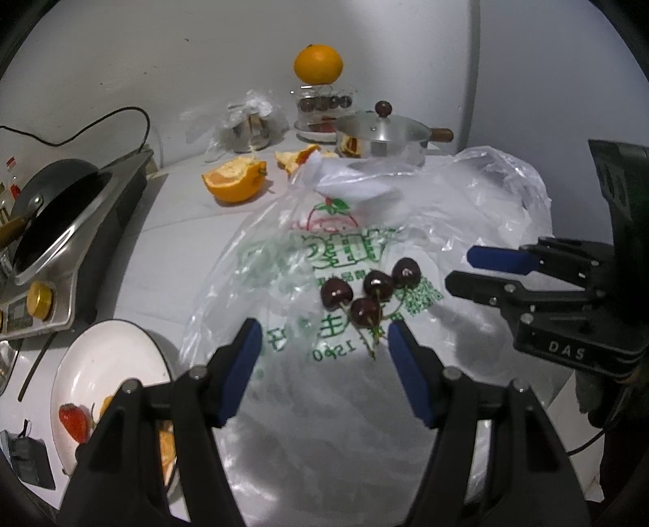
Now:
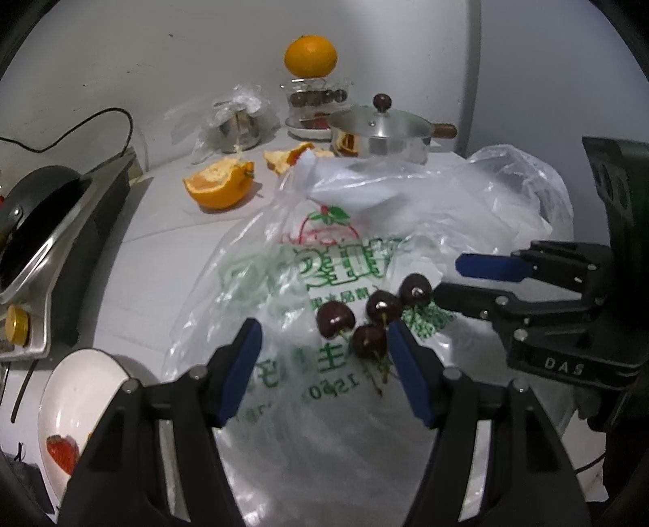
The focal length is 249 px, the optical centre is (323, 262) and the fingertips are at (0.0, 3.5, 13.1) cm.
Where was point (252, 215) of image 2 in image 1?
[265, 206]
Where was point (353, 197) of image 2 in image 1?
[353, 191]
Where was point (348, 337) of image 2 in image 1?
[346, 310]
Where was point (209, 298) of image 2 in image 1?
[228, 274]
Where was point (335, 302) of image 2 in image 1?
[336, 279]
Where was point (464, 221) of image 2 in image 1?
[451, 214]
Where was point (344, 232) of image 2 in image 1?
[345, 221]
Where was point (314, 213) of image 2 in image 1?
[320, 204]
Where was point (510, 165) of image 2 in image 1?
[492, 164]
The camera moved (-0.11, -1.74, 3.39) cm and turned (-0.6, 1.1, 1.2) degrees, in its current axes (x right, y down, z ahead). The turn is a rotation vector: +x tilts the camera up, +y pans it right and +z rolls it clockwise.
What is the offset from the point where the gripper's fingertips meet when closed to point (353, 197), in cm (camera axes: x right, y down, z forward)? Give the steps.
Match in image 1: (353, 191)
Lens distortion: small
With the camera's turn undone = (353, 191) rotated by (0.6, -1.1, -1.2) degrees = (347, 188)
Shift in y = 188 − 197 = -9 px, too small to triangulate
Estimated depth ≈ 18.1 cm
Right of the camera = (x − centre x) × depth / focal length = (353 − 323) × 18.1 / 249 = 2.2 cm
Down from the camera = (y − centre y) × depth / focal length = (197 − 262) × 18.1 / 249 = -4.7 cm
Offset = (right, down, depth) − fingertips = (2.2, -4.7, 18.1) − (0.0, 3.5, 13.1) = (2.2, -8.2, 5.0) cm
Between the fingers? no
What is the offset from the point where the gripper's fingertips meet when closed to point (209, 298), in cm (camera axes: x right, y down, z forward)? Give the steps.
Match in image 1: (228, 274)
Lens distortion: too large to triangulate
Estimated depth ≈ 15.9 cm
Right of the camera ≈ -7.9 cm
Down from the camera ≈ 2.5 cm
Offset = (right, down, depth) − fingertips = (-7.9, 2.5, 15.9) − (0.0, 3.5, 13.1) = (-7.9, -1.0, 2.8) cm
Between the fingers? no
